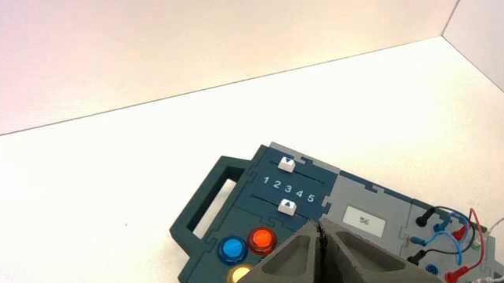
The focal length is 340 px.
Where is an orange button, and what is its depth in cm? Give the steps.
Position in the image: (261, 240)
Endpoints: (252, 250), (272, 230)
Apparent size = √((272 − 252)² + (250 − 230)²) = 28 px
Real size ≈ 3.0 cm
Distance from the camera = focal length × real size ÷ apparent size = 340 × 3.0 ÷ 28 = 36.4 cm
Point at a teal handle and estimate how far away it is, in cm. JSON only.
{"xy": [200, 209], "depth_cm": 38.9}
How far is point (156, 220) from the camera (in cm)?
46.2
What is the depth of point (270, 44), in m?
0.611
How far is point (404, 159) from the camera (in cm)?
58.6
